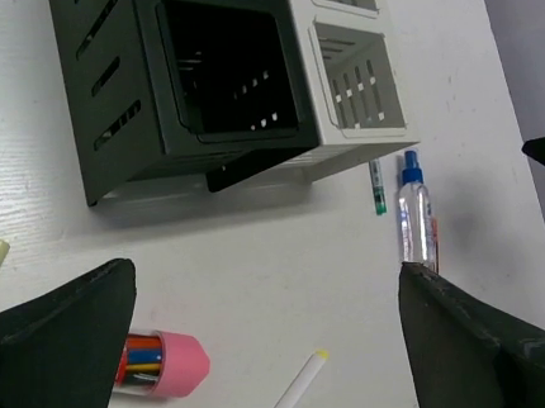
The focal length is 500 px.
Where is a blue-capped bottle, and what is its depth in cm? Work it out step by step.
Location: (416, 221)
Opposite edges: (399, 213), (431, 210)
Size in pixels = √((431 − 399)² + (213 − 210)²) = 32 px
Real size ≈ 3.4 cm
Depth = focal length × real size ÷ size in pixels = 500 × 3.4 ÷ 32 = 53.1 cm
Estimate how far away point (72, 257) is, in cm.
33.4
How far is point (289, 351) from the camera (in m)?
0.43
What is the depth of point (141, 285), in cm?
36.0
